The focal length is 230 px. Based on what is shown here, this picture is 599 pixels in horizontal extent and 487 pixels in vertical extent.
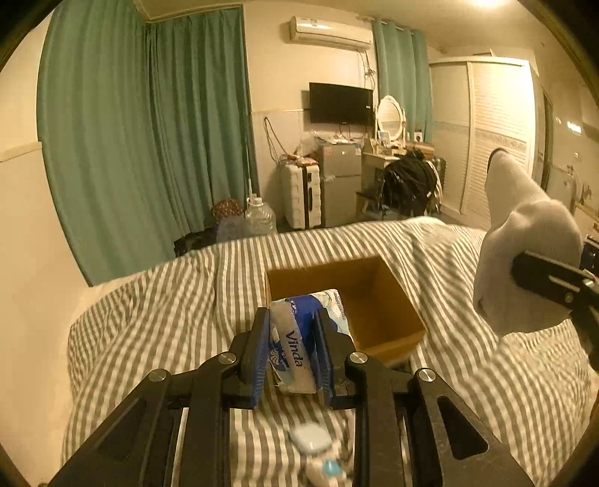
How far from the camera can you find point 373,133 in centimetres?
215.0

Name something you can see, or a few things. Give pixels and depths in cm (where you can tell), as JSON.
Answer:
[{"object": "small fridge", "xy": [343, 180], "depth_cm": 200.2}, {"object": "water jug", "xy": [260, 217]}, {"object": "bed stand green curtains", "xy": [150, 124], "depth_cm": 155.4}, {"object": "wardrobe", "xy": [494, 131]}, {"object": "suitcase", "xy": [300, 195], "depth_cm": 194.1}, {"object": "sock", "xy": [524, 247]}]

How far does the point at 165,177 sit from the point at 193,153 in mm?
363

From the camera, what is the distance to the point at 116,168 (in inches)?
37.79

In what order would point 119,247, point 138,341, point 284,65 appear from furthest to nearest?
point 284,65 > point 119,247 > point 138,341

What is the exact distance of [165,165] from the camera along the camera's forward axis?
1804mm

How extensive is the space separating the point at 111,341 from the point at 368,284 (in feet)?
1.602

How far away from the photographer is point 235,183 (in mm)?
2260

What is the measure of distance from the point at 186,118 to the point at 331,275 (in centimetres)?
217.0

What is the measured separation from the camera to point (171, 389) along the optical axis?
0.200 feet

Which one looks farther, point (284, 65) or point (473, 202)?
point (473, 202)

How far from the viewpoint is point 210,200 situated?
223.9 centimetres

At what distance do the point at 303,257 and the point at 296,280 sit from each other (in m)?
0.163

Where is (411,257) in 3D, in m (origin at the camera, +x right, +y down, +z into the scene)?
(0.308, 0.002, 0.532)

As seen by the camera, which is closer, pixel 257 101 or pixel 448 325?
pixel 448 325

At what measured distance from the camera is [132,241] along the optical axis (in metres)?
1.111

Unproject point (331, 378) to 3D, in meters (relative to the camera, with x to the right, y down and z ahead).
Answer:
(0.015, 0.043, 0.073)

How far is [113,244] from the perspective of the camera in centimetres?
90.1
